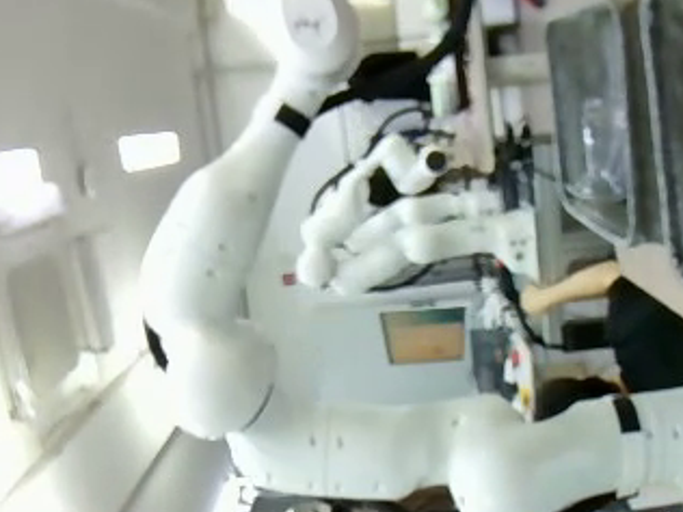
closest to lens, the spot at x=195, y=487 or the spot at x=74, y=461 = the spot at x=74, y=461
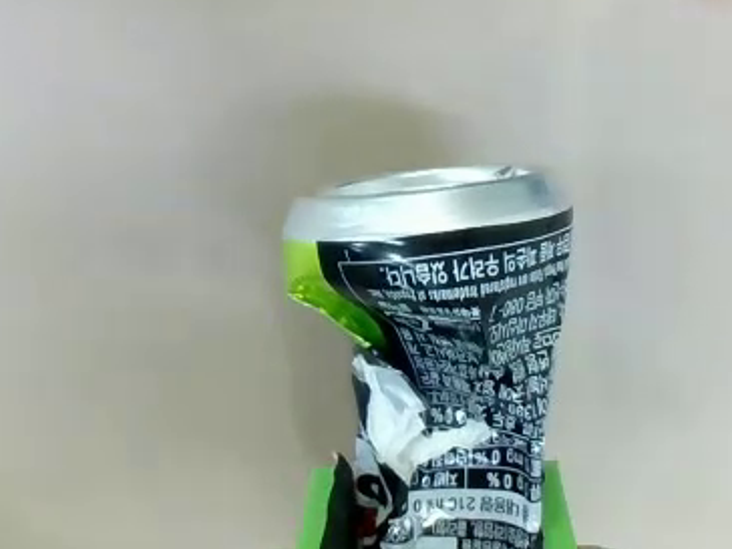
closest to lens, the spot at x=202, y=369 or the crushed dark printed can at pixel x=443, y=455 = the crushed dark printed can at pixel x=443, y=455
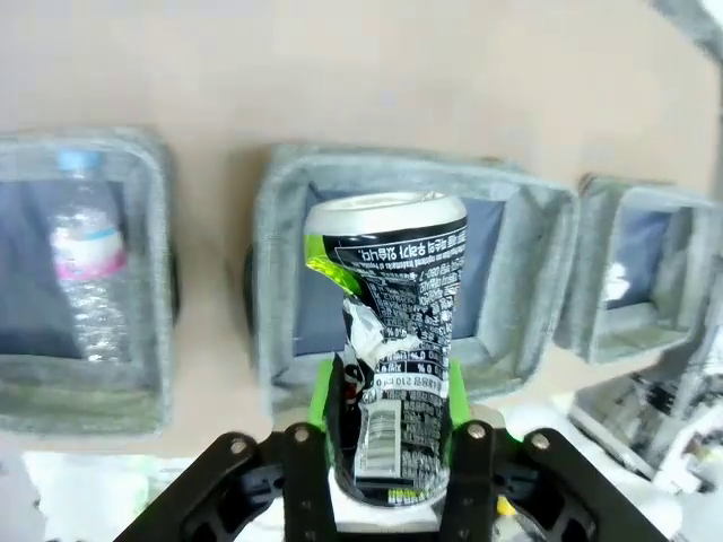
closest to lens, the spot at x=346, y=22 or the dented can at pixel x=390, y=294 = the dented can at pixel x=390, y=294
